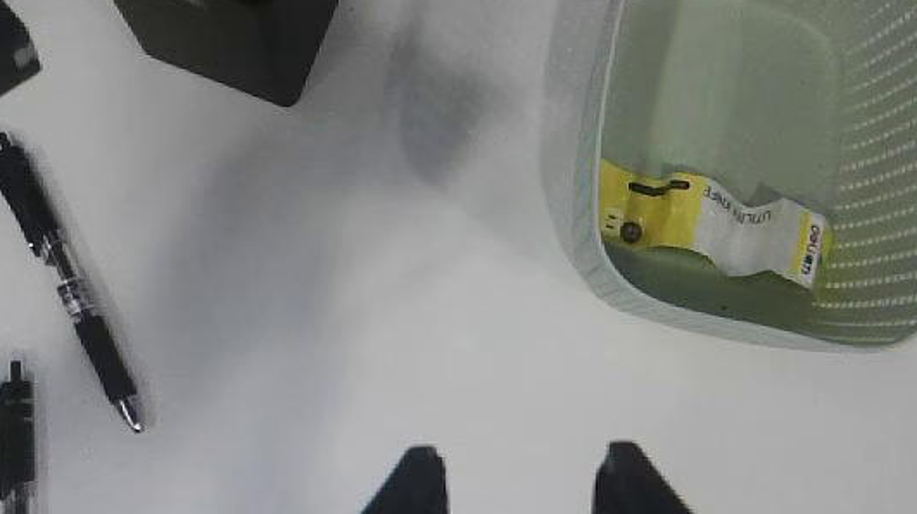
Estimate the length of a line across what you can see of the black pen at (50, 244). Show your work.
True size ≈ 13.3 cm
Opposite edges: (1, 149), (140, 417)
Apparent size = √((140 - 1)² + (417 - 149)²) = 302 px
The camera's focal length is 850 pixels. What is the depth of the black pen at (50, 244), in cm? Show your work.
Distance from the camera = focal length × true size / apparent size = 850 × 13.3 / 302 = 37.4 cm
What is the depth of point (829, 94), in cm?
45.2
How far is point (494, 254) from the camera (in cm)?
41.1
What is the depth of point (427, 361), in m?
0.397
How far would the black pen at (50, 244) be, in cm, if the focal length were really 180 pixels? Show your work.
Distance from the camera = focal length × true size / apparent size = 180 × 13.3 / 302 = 7.9 cm
